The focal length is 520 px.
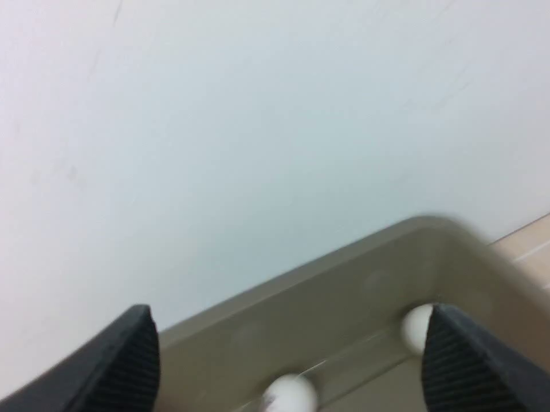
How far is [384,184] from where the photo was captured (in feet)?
1.29

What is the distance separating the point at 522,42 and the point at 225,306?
28.6 centimetres

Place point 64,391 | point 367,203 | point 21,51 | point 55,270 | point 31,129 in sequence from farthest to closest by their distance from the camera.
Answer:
1. point 367,203
2. point 55,270
3. point 31,129
4. point 21,51
5. point 64,391

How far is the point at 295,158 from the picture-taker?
1.094ft

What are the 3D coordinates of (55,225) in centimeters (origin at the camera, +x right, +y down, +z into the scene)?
(-11.6, 1.1, 27.7)

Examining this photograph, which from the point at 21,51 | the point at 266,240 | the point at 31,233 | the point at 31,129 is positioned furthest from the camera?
the point at 266,240

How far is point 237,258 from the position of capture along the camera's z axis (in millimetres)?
362

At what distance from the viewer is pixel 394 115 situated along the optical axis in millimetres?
354

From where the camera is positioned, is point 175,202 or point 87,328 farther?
point 87,328

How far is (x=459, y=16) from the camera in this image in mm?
329

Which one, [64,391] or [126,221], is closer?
[64,391]

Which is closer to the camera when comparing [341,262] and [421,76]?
[421,76]

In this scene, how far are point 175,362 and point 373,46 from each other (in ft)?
0.81

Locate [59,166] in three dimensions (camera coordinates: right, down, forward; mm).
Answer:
(-107, -20, 259)

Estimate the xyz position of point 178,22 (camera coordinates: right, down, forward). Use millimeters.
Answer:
(-45, -86, 245)

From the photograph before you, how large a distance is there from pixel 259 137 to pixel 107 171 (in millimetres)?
90

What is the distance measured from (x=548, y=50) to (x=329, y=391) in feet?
1.04

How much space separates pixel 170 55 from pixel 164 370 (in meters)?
0.21

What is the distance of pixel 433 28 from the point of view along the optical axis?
0.32 m

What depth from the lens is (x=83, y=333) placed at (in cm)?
33.2

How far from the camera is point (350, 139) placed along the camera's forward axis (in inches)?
13.69

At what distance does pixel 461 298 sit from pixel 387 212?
10.5cm

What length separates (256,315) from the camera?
14.86 inches
